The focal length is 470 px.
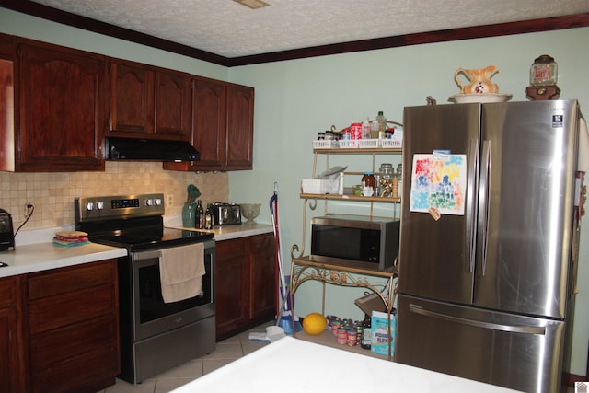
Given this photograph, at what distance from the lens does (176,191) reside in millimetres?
4160

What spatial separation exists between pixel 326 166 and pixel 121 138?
1.68m

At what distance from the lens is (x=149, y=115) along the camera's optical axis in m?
3.49

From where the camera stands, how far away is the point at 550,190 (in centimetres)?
249

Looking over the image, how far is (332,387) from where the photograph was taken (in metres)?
1.23

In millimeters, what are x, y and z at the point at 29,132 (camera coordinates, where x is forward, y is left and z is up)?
(2809, 1573, 377)

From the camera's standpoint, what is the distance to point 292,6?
9.84 feet

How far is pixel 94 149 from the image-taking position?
316 centimetres

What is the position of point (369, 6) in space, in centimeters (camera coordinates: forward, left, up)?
(297, -47, 119)

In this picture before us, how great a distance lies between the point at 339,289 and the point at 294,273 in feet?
1.35

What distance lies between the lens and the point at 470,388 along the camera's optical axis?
1241 millimetres

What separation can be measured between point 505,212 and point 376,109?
5.07 ft

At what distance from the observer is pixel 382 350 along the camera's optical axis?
3.34 m

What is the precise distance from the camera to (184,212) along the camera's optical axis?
411 centimetres

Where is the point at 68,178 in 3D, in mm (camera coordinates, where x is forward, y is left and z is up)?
(3342, 1598, 130)

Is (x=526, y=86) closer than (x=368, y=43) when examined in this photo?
Yes

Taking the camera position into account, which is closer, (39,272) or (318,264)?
(39,272)

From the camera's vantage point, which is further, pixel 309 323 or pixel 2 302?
pixel 309 323

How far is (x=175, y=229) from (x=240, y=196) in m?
0.92

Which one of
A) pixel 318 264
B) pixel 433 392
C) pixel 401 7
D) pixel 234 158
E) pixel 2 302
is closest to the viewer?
pixel 433 392

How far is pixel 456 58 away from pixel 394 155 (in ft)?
2.74

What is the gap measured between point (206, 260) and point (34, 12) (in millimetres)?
2034

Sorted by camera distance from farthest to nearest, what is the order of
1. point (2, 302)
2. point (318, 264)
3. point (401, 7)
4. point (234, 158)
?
1. point (234, 158)
2. point (318, 264)
3. point (401, 7)
4. point (2, 302)
